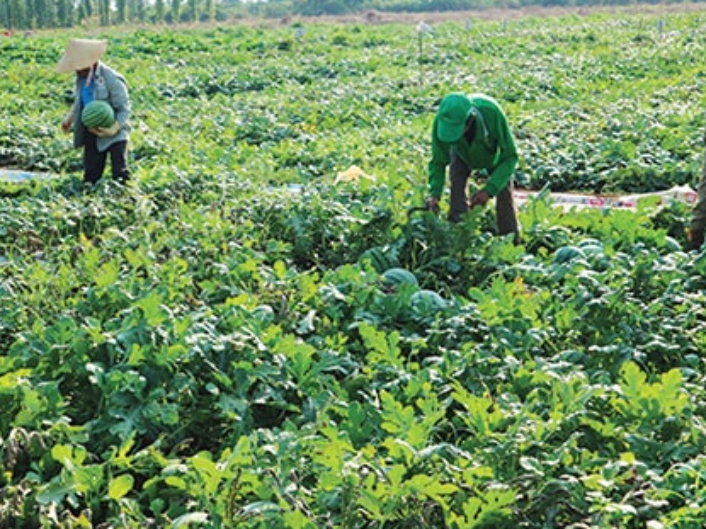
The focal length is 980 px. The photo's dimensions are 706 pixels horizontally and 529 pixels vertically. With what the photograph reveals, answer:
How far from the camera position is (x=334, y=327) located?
5.48 metres

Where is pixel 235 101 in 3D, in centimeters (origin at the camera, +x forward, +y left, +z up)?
(1689, 202, 281)

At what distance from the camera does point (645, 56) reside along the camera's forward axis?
2053cm

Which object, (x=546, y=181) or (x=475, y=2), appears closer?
(x=546, y=181)

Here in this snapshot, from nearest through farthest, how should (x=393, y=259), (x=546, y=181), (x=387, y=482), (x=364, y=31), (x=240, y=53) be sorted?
(x=387, y=482) → (x=393, y=259) → (x=546, y=181) → (x=240, y=53) → (x=364, y=31)

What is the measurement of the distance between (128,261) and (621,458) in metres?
3.77

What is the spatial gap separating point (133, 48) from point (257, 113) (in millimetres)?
12797

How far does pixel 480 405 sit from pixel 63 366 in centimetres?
199

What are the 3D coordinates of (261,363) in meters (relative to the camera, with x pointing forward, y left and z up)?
(4.68, 0.44, -0.47)

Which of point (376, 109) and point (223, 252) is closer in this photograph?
point (223, 252)

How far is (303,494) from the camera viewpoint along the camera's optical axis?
12.2ft

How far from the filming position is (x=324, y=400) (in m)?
4.52

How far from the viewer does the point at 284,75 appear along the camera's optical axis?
68.5ft

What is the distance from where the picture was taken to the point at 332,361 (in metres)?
4.72

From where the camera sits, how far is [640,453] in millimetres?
4006

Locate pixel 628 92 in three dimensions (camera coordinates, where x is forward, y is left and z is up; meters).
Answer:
(15.57, -4.31, 2.69)

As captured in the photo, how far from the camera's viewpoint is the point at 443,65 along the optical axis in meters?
22.4

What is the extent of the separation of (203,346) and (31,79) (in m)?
16.6

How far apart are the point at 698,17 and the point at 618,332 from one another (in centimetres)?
2993

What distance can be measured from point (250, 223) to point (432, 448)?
3.95 meters

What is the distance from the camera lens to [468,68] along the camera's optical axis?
2095cm

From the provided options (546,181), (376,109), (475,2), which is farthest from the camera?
(475,2)

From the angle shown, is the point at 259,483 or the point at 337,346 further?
the point at 337,346
